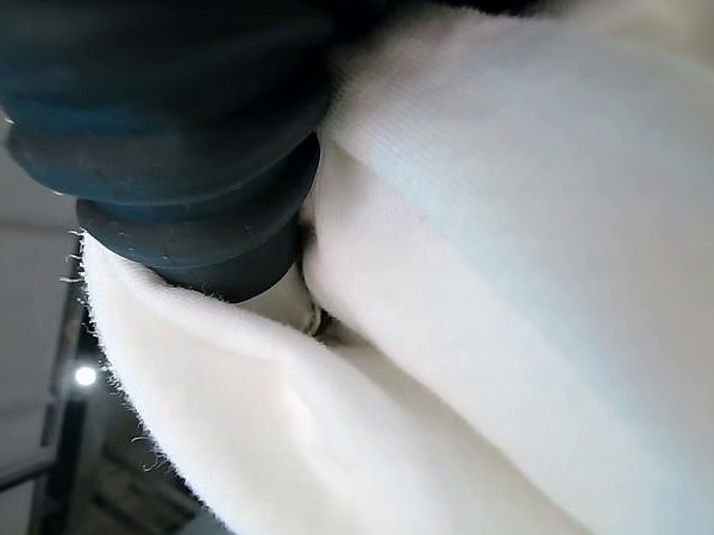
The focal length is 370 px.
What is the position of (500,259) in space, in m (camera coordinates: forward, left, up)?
(0.062, -0.023, 0.001)

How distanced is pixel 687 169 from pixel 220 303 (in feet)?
0.260

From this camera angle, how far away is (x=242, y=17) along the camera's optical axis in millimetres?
48

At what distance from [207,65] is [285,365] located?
0.049m

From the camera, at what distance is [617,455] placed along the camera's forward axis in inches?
2.44

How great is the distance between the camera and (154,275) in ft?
0.235

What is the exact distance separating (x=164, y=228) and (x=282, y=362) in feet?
0.102

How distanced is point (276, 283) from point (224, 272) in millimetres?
14

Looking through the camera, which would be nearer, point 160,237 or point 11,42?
point 11,42

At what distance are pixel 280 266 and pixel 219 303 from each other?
0.046ft

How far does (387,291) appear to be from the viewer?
7.3 centimetres

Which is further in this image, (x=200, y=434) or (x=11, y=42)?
(x=200, y=434)

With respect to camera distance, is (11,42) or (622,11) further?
(622,11)

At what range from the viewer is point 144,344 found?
7.3cm

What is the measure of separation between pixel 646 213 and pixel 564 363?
26 mm

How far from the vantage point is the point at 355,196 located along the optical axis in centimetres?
7.0

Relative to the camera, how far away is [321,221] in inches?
2.90

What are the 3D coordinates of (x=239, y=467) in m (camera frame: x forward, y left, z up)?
(0.071, 0.023, -0.039)

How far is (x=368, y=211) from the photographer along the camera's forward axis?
2.75 inches

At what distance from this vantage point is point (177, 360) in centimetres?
7.2

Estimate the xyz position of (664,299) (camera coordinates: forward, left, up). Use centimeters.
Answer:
(5.8, -4.6, -0.5)
